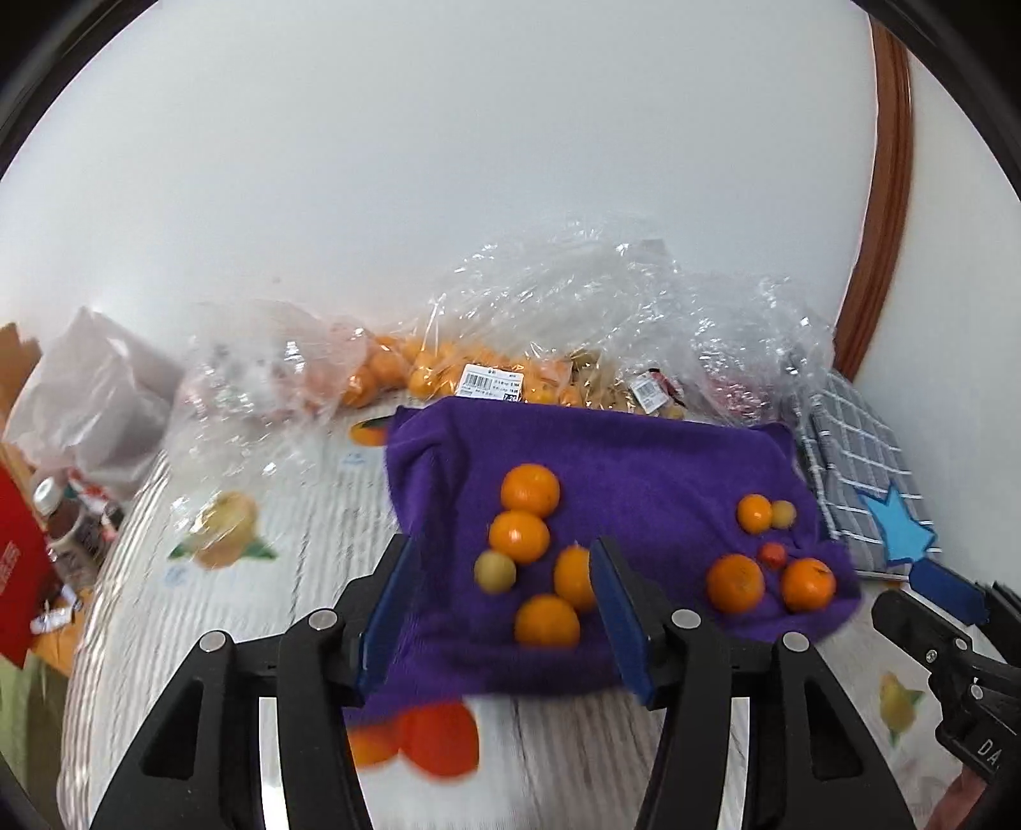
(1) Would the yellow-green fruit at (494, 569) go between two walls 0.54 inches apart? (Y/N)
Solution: N
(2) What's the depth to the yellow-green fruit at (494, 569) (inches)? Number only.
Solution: 9
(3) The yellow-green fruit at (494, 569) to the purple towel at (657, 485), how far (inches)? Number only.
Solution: 7
